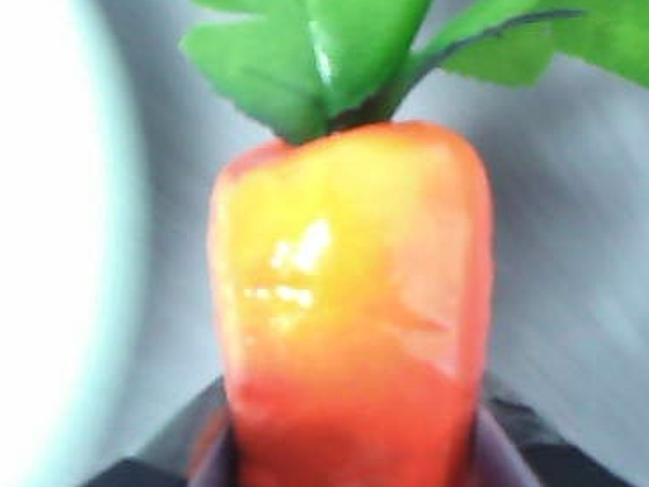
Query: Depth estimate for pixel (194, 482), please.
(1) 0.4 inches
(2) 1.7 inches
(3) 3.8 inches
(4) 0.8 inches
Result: (3)
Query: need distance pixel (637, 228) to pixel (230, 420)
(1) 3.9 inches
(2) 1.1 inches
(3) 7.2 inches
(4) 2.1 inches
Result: (1)
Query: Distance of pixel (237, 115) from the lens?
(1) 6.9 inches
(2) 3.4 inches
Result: (1)
